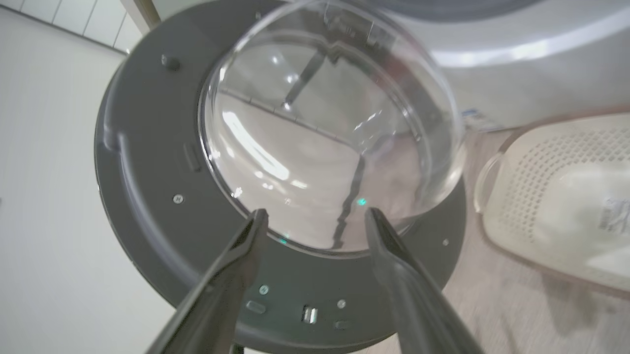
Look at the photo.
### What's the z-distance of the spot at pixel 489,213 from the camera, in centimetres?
It's 47.5 cm away.

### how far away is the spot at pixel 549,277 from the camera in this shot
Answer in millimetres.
Around 456 mm.

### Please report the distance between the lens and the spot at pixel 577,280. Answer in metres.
0.403 m or so.

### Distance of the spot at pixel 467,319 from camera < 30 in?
yes

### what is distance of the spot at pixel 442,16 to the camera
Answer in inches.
I'd estimate 14.5 in.

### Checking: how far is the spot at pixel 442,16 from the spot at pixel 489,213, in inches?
Roughly 14.4 in in a straight line.

